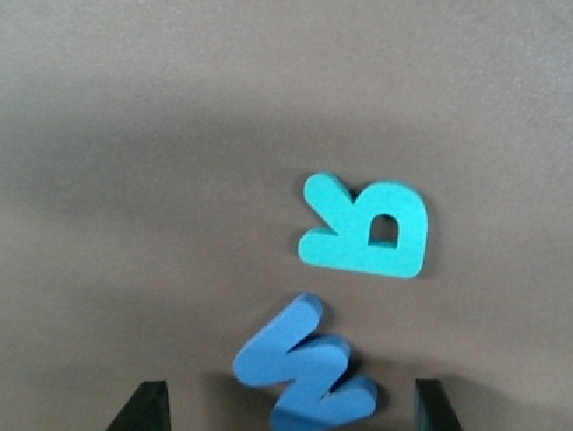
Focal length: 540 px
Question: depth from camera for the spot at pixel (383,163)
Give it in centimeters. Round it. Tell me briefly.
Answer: The spot at pixel (383,163) has a depth from the camera of 15 cm.

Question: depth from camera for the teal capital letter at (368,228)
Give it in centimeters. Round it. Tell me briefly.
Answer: The teal capital letter at (368,228) has a depth from the camera of 14 cm.

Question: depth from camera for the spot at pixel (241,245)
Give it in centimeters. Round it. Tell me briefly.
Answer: The spot at pixel (241,245) has a depth from the camera of 16 cm.

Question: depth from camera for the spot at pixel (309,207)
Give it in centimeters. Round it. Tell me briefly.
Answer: The spot at pixel (309,207) has a depth from the camera of 16 cm.

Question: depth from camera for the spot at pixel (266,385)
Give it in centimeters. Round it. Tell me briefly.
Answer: The spot at pixel (266,385) has a depth from the camera of 17 cm.

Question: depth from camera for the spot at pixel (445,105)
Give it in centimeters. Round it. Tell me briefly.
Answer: The spot at pixel (445,105) has a depth from the camera of 14 cm.

